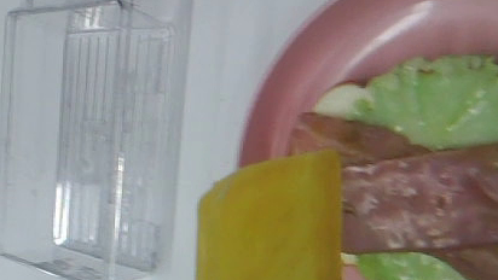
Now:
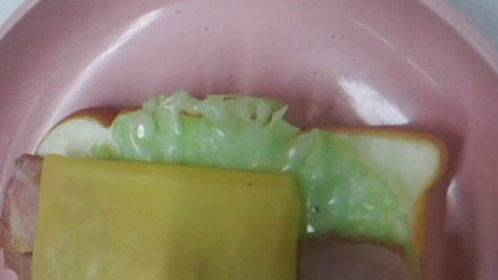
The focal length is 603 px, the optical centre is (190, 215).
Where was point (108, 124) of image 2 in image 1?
[364, 85]
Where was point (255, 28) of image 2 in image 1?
[469, 13]
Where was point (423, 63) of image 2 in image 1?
out of view
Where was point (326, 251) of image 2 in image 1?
out of view
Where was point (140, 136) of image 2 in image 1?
[389, 89]
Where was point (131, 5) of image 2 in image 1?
[380, 9]
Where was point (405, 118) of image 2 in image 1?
out of view
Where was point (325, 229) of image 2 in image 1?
out of view
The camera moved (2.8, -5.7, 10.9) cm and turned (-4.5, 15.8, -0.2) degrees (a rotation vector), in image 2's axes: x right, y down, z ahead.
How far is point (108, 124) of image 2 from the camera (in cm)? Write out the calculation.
Same point in image 1: (364, 85)
Lens distortion: small
Without the rotation = (364, 85) rotated by (4.5, -15.8, 0.2) degrees = (195, 41)
Parallax in x = 195 - 108 = 87 px
Pixels from centre = 195 - 190 = 5 px
Depth = (focal length * move right - pixels from centre * move ahead) / parallax = (603 * 2.8 - 5 * 10.9) / 87 = (1688.4 - 54.5) / 87 = 1633.9 / 87 = 18.8 cm
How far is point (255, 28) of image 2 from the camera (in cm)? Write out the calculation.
Same point in image 1: (469, 13)
Lens distortion: small
Without the rotation = (469, 13) rotated by (4.5, -15.8, 0.2) degrees = (291, -21)
Parallax in y = -21 - 28 = -49 px
Pixels from centre = -21 - 215 = -236 px
Depth = (focal length * move down - pixels from centre * move ahead) / parallax = (603 * (-5.7) - (-236) * 10.9) / (-49) = (-3437.1 - (-2572.4)) / (-49) = -864.7 / (-49) = 17.6 cm
